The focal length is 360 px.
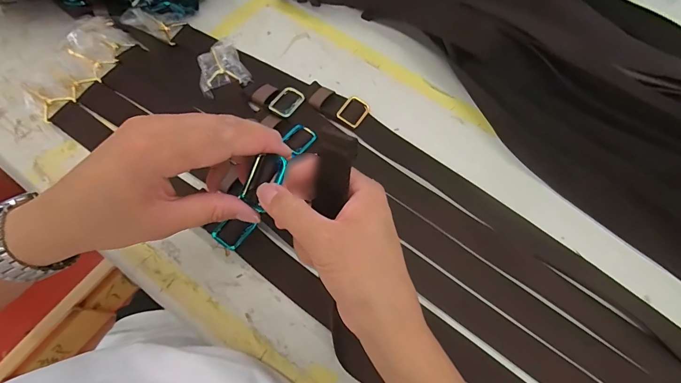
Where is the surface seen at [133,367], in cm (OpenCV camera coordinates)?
(-16.4, 13.9, 28.9)

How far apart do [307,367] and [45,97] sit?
1.462 feet

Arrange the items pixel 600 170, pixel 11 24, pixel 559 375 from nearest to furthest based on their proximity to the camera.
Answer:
pixel 559 375 → pixel 600 170 → pixel 11 24

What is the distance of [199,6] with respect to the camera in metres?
0.556

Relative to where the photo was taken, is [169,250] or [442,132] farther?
[442,132]

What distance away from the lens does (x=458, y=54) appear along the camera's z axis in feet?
1.573

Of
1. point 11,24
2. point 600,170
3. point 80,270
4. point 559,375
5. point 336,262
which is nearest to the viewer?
point 336,262

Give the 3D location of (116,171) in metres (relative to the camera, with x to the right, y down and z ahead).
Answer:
(-0.139, -0.013, 0.227)

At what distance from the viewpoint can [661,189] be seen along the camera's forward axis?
1.320ft

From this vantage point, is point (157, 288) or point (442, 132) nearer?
point (157, 288)

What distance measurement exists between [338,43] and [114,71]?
1.012 feet

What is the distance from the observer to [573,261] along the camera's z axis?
40.1cm

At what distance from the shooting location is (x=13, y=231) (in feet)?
0.836

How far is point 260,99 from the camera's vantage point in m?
0.462

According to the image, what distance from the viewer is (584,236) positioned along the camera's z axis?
41.0cm

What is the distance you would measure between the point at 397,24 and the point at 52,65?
0.466m

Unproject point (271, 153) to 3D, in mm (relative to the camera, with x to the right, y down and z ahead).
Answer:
(-51, -28, 270)

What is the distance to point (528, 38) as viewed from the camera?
0.443m

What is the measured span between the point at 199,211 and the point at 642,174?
47.0 cm

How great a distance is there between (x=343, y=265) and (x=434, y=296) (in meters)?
0.190

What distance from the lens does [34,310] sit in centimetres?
63.6

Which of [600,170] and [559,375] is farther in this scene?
[600,170]

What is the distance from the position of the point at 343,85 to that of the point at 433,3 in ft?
0.560
